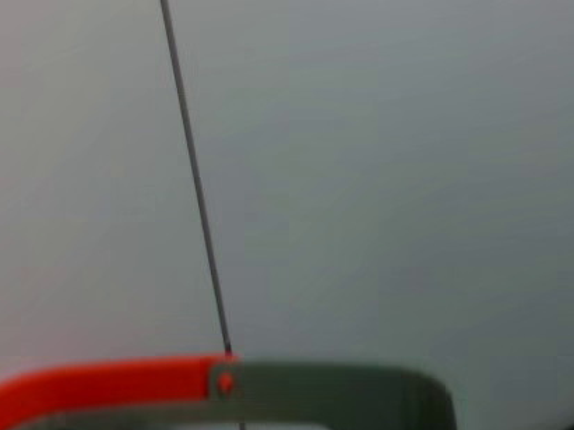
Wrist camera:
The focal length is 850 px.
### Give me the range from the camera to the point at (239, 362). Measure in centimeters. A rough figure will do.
47 cm

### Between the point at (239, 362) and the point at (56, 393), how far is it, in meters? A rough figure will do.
0.11 m

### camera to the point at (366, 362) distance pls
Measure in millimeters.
442 mm

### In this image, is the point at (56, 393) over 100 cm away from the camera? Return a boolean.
false

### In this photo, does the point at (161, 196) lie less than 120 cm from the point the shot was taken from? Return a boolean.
true

